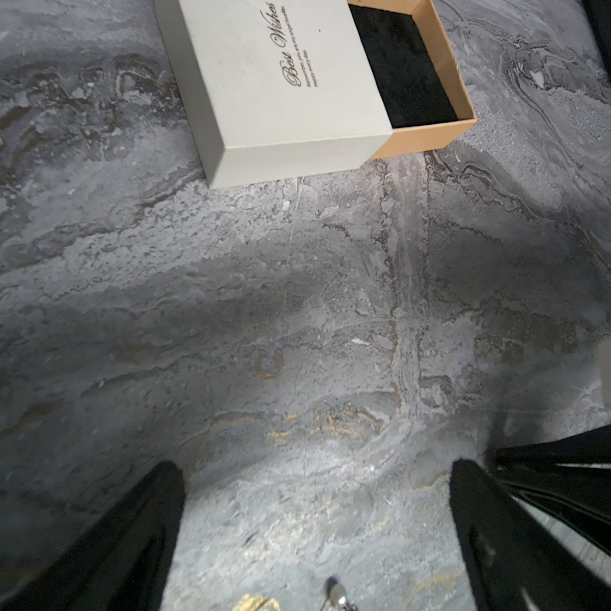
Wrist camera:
- The box at pixel 286,94, left of the hand or right of it? Return JSON.
- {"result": "left"}
- if the hand moves 0.2 m straight ahead, does it still fall short of the box at pixel 286,94
Return JSON.
- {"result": false}
- Report the box at pixel 286,94's offset above or below the gripper's aim line in the gripper frame. Report lengths in meters. Return JSON. Use signs: + is down.
- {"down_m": -0.09}
